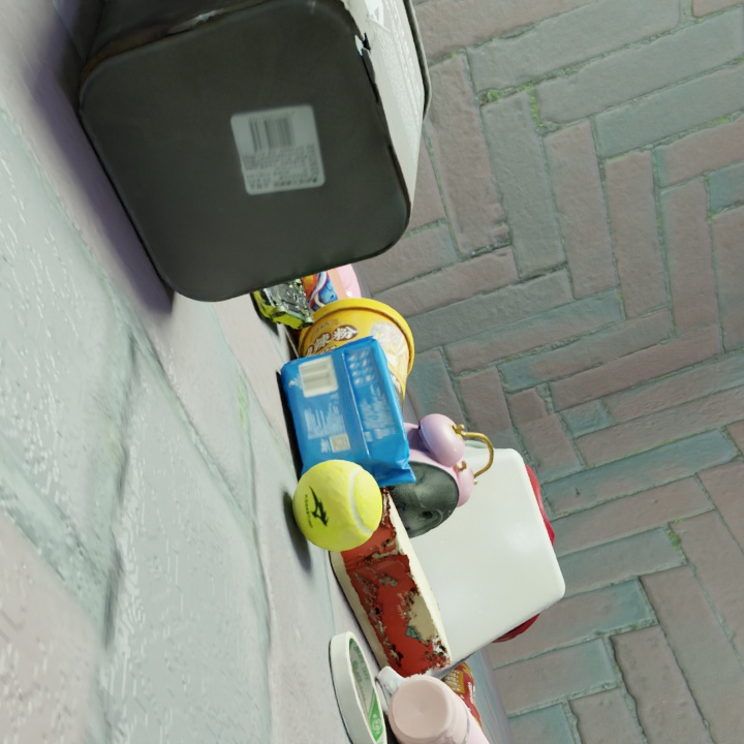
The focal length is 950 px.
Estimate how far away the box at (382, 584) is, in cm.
83.9
